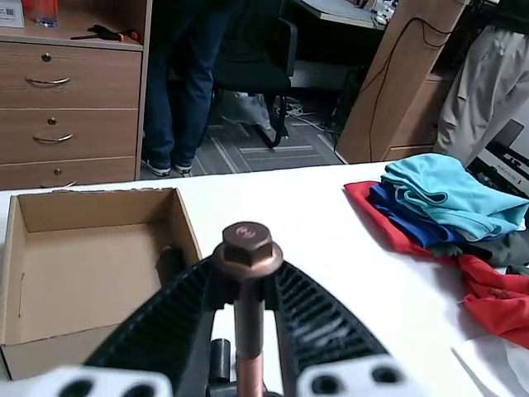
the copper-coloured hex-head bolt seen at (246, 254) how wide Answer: 0.019 m.
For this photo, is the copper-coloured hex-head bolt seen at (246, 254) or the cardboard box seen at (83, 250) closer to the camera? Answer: The copper-coloured hex-head bolt.
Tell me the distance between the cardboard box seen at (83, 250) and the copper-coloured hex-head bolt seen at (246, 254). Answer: 0.312 m.
